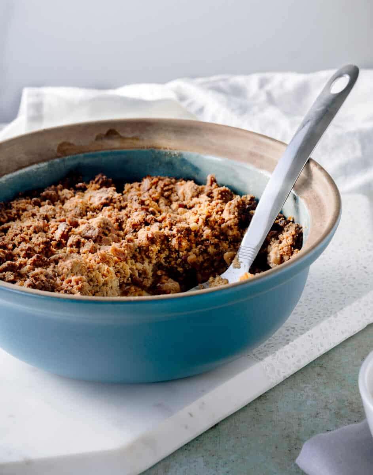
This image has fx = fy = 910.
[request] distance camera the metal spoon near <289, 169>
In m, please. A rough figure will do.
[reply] I'd estimate 0.65 m.
